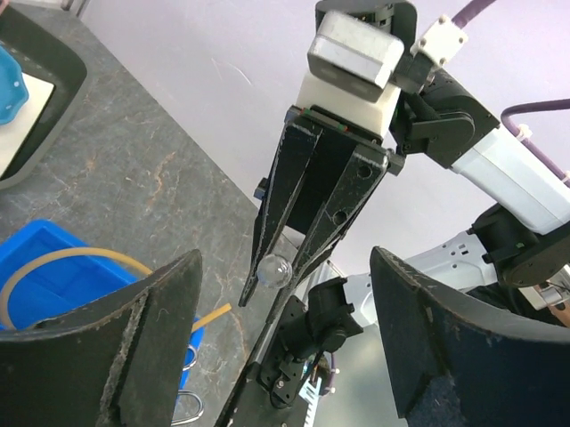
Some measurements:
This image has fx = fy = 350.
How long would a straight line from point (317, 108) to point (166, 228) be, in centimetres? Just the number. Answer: 40.3
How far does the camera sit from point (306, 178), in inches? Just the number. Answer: 9.3
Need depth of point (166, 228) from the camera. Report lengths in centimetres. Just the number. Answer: 54.8
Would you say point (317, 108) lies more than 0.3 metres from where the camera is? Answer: No.
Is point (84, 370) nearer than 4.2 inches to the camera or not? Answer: Yes.
